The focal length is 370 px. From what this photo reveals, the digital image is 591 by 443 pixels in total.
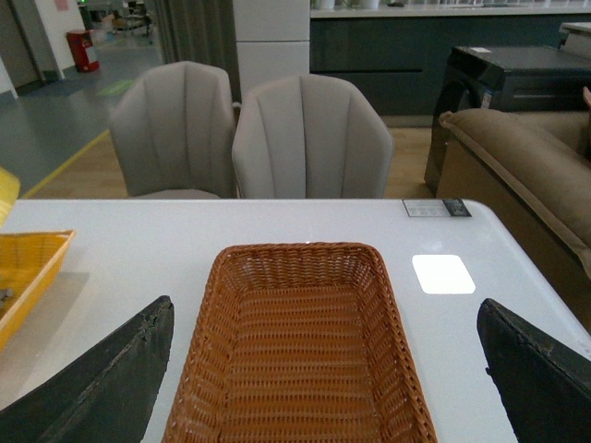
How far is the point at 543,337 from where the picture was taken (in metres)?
0.08

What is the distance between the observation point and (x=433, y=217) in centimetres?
78.2

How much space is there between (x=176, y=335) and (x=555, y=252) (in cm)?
95.8

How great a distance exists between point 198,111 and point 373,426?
1.02m

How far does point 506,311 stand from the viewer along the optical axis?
3.59 inches

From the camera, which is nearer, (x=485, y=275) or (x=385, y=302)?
(x=385, y=302)

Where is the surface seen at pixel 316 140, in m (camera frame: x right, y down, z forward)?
(0.058, -0.240, 1.036)

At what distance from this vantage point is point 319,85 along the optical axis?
3.295 ft

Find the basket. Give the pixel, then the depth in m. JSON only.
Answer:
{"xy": [305, 268], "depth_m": 0.557}

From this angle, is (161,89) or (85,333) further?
(161,89)

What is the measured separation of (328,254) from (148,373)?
475mm

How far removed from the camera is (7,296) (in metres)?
0.56

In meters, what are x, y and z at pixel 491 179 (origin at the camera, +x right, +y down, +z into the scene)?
(0.675, -0.161, 1.259)

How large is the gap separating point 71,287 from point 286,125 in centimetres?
66.3

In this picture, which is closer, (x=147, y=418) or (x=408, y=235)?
(x=147, y=418)

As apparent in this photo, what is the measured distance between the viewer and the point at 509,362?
0.09m

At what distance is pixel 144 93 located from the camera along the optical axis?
1160 millimetres

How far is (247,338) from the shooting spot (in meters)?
0.48
